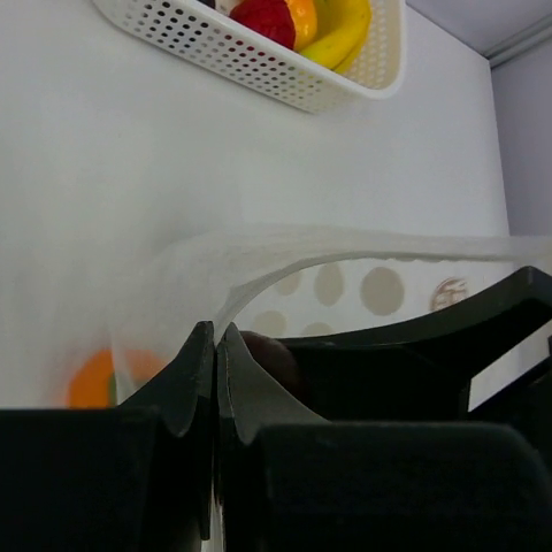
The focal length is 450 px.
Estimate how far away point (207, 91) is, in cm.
43.8
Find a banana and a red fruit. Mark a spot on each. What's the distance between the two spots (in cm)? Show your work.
Banana: at (343, 17), depth ≈ 46.6 cm
Red fruit: at (265, 16), depth ≈ 40.8 cm
Gap in the image plane ≈ 9.5 cm
Depth gap = 46.6 − 40.8 = 5.8 cm
Straight-line distance = √(gap in the image plane² + depth gap²) = √(9.5² + 5.8²) = 11.1 cm
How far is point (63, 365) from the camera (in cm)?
32.8
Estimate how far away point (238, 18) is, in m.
0.412
